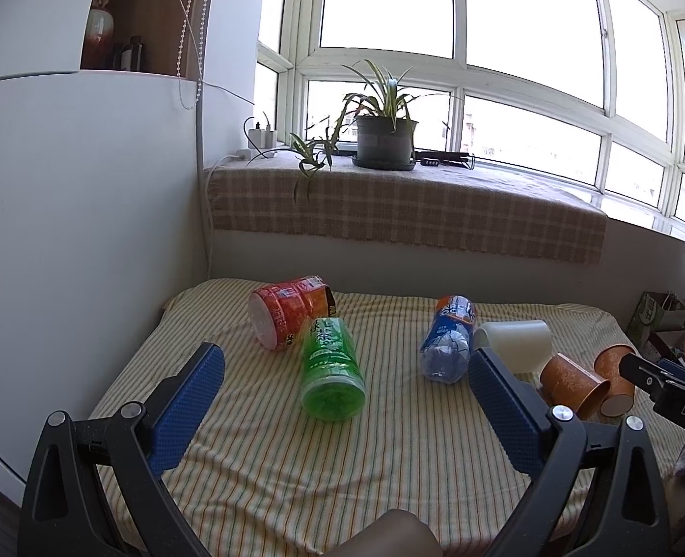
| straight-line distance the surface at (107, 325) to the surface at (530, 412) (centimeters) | 48.1 |
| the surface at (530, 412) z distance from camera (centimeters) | 6.5 |
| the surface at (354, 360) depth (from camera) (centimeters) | 31.0 |
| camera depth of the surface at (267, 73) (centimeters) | 91.0 |
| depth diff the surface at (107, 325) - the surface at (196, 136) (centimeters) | -17.0 |
